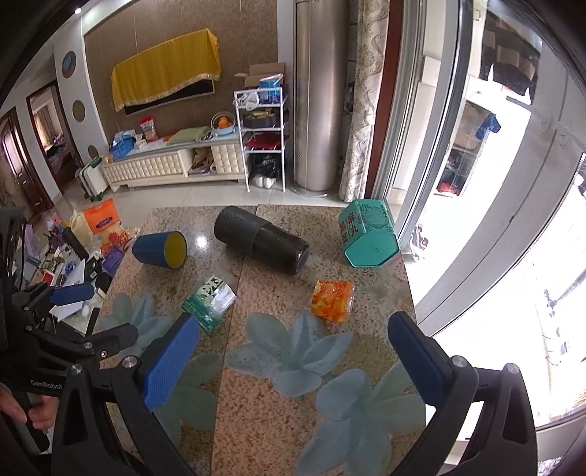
1. Where along the depth axis is the cream tufted cabinet located at (165, 168), counting from the camera? Use a full sentence.
Looking through the camera, the cream tufted cabinet located at (165, 168) is about 1.76 meters away.
2. Depth of the yellow cloth located at (165, 79) from the viewer? Use a full sentence.
The yellow cloth located at (165, 79) appears at a camera distance of 1.26 meters.
3. Give the depth of the surface at (323, 119) relative to the camera. Use a full sentence.
Seen from the camera, the surface at (323, 119) lies at a depth of 1.31 meters.
4. Judging by depth only, is the surface at (292, 365) nearer to the viewer than the surface at (140, 218)? Return a boolean.
true
5. the surface at (475, 146) vs the surface at (274, 394), which is further away
Use a full sentence.
Of the two, the surface at (475, 146) and the surface at (274, 394), the farther is the surface at (475, 146).
6. From where this photo was taken, how far away is the surface at (349, 196)? Use a full sentence.
The range from the camera to the surface at (349, 196) is 1.63 meters.
7. Find the distance between the surface at (316, 146) and the camera. Use a full sentence.
The surface at (316, 146) appears at a camera distance of 1.47 meters.
